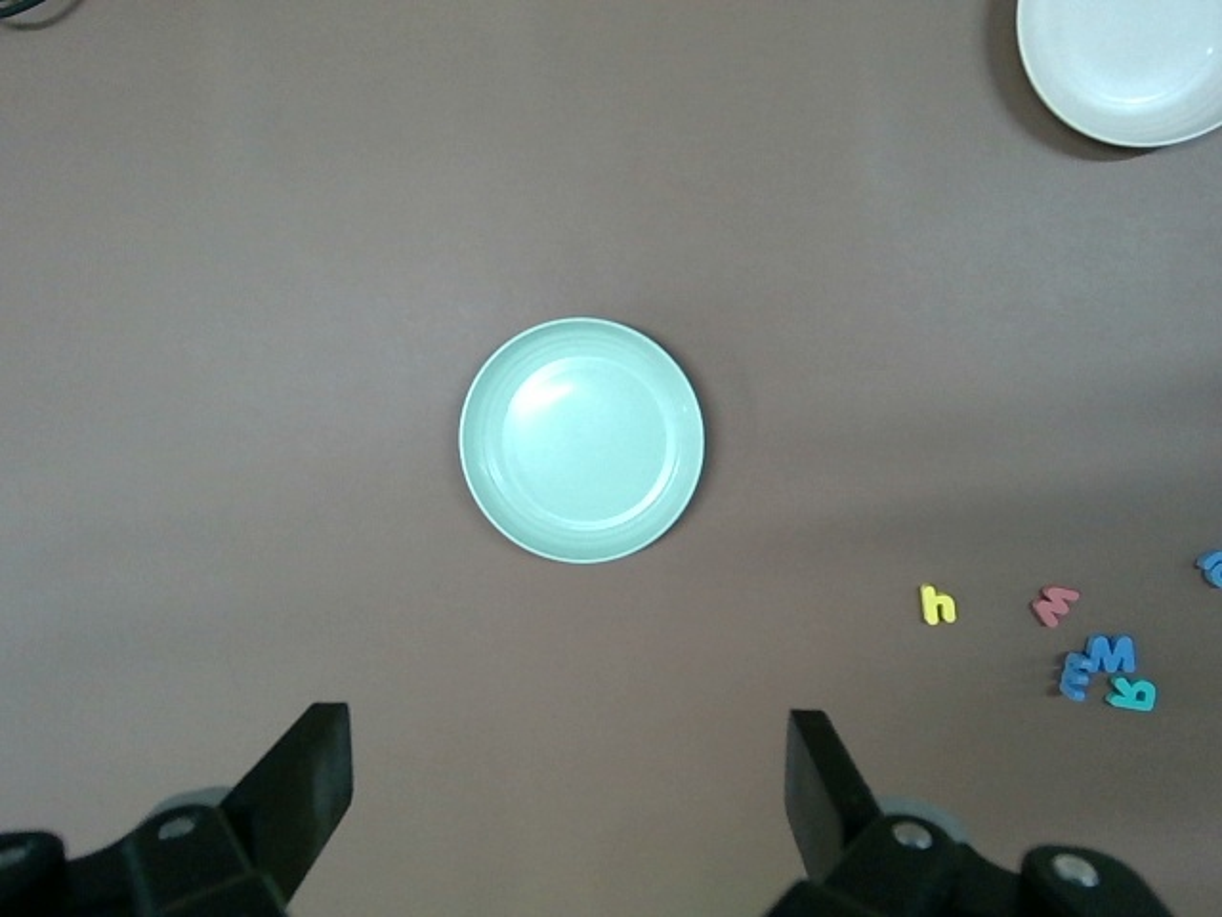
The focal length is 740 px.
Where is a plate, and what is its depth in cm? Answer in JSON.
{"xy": [583, 428], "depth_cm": 62.0}
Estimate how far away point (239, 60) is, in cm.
60.9
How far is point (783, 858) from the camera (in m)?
0.659
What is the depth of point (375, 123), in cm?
60.8
